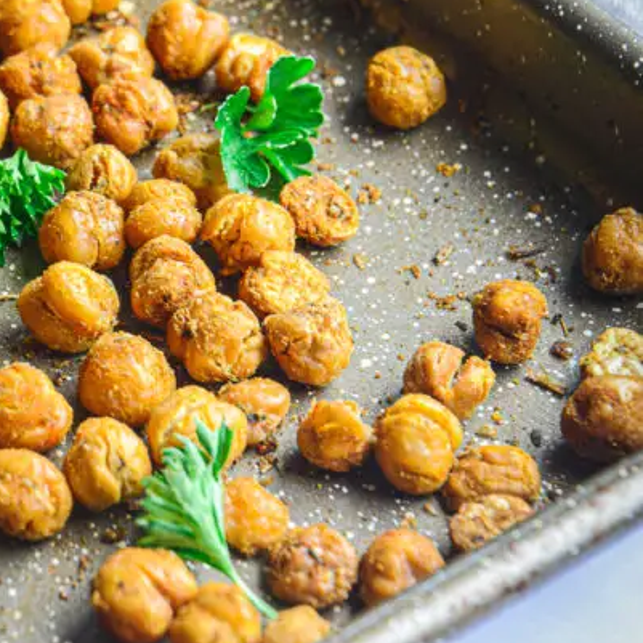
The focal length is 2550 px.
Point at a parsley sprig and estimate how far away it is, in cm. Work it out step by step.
Pixel: (194, 507)
Edge pixels: (178, 441), (263, 618)
Span in the image = sqrt((263 - 178)^2 + (618 - 441)^2) = 196 px
Actual span: about 2.0 cm
Depth = focal length * actual span / span in the image = 2550 * 2.0 / 196 = 26.0 cm
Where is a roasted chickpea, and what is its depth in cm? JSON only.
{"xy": [217, 635], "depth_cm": 25.1}
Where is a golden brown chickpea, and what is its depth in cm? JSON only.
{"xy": [141, 594], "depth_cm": 25.4}
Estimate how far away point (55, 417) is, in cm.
27.0
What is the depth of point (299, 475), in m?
0.27
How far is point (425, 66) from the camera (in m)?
0.30
